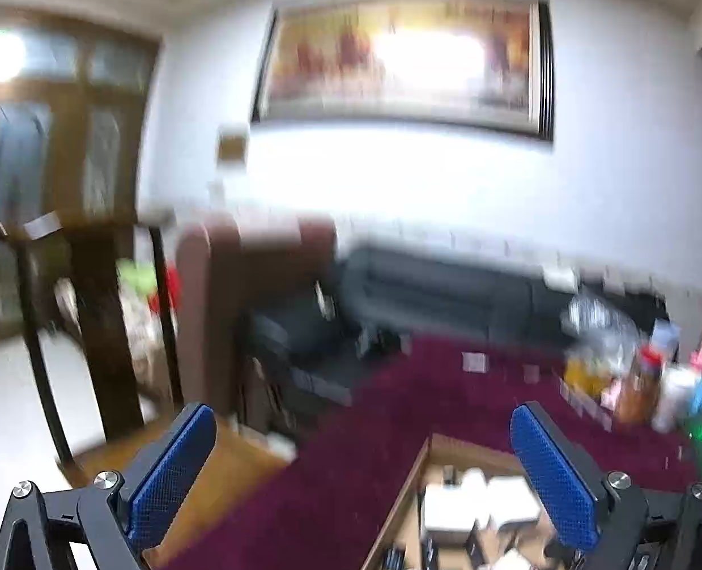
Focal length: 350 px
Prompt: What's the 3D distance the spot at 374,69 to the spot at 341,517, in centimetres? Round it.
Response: 210 cm

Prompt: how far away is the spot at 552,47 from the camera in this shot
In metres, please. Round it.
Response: 1.34 m

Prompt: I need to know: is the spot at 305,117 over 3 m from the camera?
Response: No

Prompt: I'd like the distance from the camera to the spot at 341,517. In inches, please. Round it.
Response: 10 in

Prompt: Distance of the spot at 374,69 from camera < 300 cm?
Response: Yes

